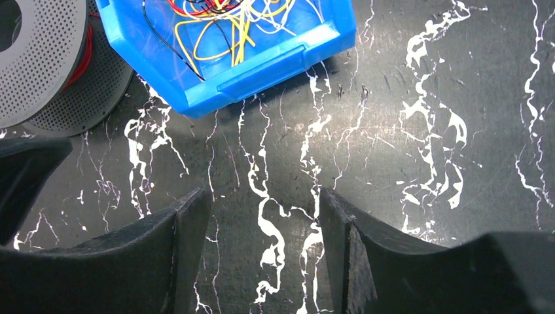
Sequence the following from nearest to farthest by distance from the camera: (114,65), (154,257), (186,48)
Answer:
(154,257) → (186,48) → (114,65)

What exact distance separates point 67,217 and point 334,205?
335mm

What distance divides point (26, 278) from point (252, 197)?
0.747 feet

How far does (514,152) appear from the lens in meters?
0.22

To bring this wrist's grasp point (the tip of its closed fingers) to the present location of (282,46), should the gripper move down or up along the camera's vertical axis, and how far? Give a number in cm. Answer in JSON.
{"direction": "up", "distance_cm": 10.2}

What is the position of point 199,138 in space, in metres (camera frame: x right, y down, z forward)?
(-0.079, -0.022, 0.285)

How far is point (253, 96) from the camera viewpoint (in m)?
0.27

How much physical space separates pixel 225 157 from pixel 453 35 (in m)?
0.23

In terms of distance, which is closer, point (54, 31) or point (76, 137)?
point (54, 31)

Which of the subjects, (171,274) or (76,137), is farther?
(76,137)

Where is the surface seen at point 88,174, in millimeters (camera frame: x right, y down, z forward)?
(-210, 17, 313)

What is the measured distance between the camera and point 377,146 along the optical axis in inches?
9.74

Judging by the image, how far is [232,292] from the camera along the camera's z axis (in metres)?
0.27

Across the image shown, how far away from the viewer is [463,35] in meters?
0.24

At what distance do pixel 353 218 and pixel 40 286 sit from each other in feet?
0.27

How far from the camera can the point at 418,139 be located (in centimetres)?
24.0

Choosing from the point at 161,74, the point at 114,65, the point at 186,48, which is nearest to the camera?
the point at 161,74

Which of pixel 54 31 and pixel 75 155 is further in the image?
pixel 75 155

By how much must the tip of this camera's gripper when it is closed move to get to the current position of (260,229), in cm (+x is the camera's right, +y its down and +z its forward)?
(-0.8, 4.8, 11.8)

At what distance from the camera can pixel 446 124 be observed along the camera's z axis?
0.24 metres

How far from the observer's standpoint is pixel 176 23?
0.28 metres

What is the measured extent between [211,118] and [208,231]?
112 mm

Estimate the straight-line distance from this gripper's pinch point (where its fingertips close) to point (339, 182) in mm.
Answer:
121

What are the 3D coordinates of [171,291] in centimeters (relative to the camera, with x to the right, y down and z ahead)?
(-3.5, 4.4, 9.3)

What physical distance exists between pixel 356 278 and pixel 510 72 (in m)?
0.24

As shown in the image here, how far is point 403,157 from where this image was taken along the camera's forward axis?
24.2 cm

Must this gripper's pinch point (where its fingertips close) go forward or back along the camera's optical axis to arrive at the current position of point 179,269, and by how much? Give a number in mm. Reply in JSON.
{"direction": "back", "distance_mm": 49}
